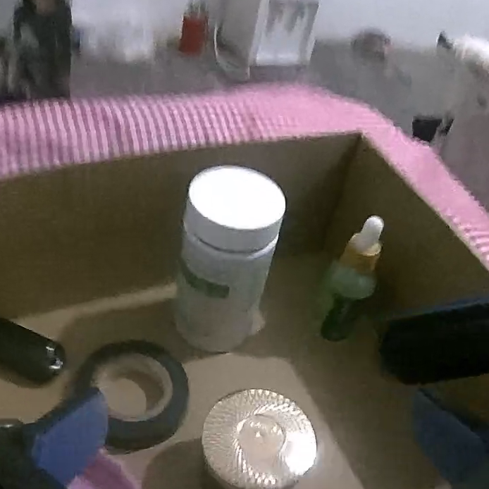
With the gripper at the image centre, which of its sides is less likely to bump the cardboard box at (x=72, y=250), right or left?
right
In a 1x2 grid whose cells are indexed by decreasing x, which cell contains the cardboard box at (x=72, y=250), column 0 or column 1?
column 1
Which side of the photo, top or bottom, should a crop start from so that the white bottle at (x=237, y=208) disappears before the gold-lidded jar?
top
